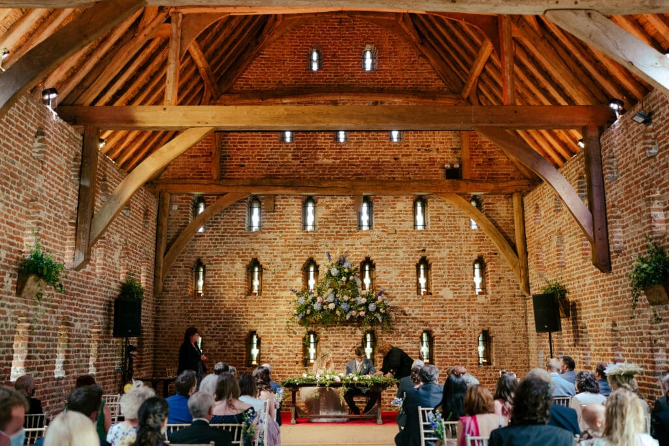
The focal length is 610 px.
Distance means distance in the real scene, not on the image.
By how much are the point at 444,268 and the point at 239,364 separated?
486 centimetres

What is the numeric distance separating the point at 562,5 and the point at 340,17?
28.7ft

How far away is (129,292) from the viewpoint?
37.1ft

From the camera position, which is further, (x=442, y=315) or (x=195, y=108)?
(x=442, y=315)

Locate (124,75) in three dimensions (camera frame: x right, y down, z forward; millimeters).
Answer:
(-3220, -2264, 9391)

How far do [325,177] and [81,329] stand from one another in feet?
20.0

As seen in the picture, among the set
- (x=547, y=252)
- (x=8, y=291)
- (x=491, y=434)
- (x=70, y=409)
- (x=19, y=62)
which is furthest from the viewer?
(x=547, y=252)

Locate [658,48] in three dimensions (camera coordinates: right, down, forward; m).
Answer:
(3.96, -2.14, 7.50)

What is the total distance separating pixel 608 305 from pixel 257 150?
25.8 ft

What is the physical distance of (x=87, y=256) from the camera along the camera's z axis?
8.83 meters

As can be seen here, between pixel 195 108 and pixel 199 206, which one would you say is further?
pixel 199 206

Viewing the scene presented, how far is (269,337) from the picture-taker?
42.8ft

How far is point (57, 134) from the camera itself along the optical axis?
8688 millimetres

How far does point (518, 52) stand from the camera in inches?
393

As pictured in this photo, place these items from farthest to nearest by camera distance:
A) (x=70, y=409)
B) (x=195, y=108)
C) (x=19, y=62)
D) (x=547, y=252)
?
1. (x=547, y=252)
2. (x=195, y=108)
3. (x=19, y=62)
4. (x=70, y=409)

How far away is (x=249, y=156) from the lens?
13.6 meters

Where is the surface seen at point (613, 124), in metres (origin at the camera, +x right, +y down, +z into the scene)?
(4.07, -1.44, 8.93)

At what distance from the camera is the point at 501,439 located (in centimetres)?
284

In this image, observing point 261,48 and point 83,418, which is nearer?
point 83,418

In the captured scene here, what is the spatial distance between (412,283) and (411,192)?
6.58 ft

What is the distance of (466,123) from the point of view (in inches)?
349

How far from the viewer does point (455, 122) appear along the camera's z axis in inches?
348

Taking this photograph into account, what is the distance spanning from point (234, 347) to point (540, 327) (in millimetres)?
6233
